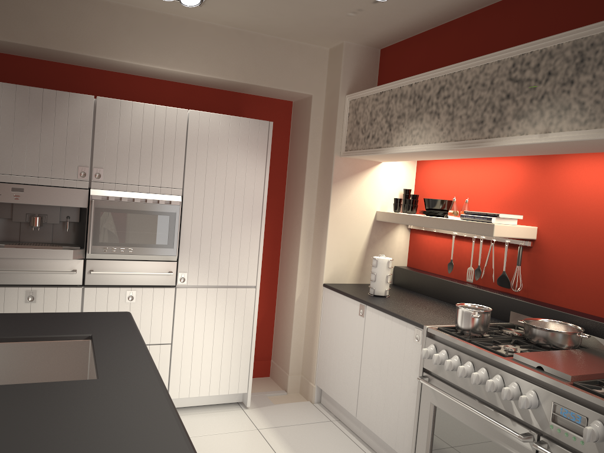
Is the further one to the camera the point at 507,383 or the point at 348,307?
the point at 348,307

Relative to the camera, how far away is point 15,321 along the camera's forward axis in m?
2.41

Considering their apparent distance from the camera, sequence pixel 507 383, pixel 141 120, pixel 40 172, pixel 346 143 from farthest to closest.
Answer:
1. pixel 346 143
2. pixel 141 120
3. pixel 40 172
4. pixel 507 383

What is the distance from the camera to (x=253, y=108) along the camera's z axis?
4.72 m

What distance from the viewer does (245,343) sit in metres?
4.08

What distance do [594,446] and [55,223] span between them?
3.34 meters

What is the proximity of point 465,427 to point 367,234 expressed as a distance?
6.55 feet

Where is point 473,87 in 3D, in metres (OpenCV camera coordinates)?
(0.97, -0.77, 2.96)

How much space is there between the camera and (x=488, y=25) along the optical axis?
3.26 m

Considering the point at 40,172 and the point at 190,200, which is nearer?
the point at 40,172

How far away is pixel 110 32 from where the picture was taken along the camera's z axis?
12.4 feet

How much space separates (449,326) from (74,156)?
2649 millimetres

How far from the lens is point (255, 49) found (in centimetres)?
423

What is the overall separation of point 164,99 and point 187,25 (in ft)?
2.22

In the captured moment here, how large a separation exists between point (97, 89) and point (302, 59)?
168 centimetres

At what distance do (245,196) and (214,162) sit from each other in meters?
0.35

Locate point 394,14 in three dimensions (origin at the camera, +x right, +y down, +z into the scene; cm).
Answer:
(63, -142, 356)

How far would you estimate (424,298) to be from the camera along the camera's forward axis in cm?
403

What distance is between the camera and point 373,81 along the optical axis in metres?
4.40

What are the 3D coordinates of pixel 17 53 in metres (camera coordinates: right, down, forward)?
(-2.10, -1.25, 3.86)

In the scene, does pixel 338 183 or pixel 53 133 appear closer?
pixel 53 133

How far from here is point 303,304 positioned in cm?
460

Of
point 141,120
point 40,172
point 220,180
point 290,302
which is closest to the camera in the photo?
point 40,172
